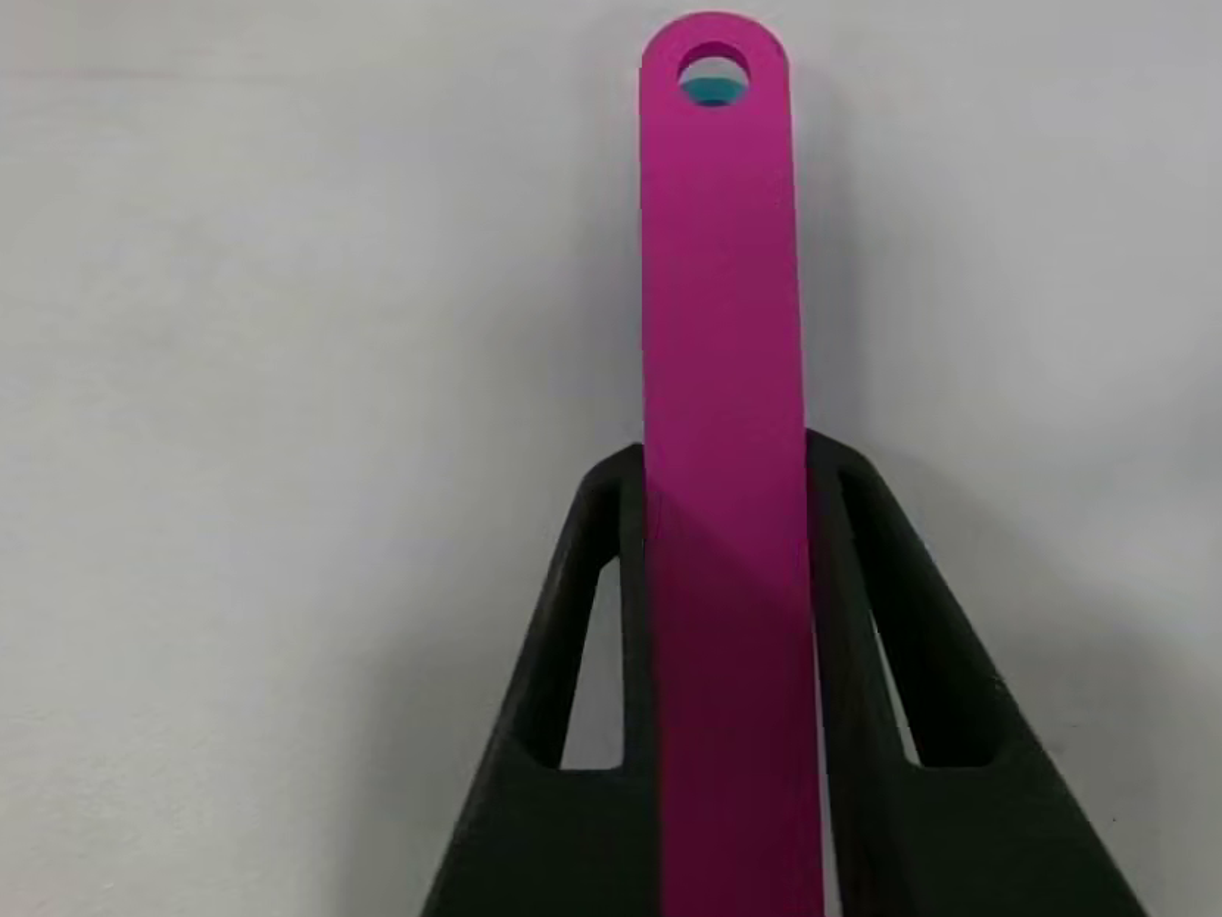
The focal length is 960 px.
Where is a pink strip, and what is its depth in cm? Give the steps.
Position in the image: (723, 409)
Edges: (648, 479), (805, 472)
Size in the image = sqrt((805 - 648)^2 + (479 - 472)^2) = 157 px
Physical size ≈ 1.9 cm
Depth = focal length * physical size / size in the image = 960 * 1.9 / 157 = 11.6 cm
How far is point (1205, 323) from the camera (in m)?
0.137
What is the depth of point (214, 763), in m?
0.121
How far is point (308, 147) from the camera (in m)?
0.135
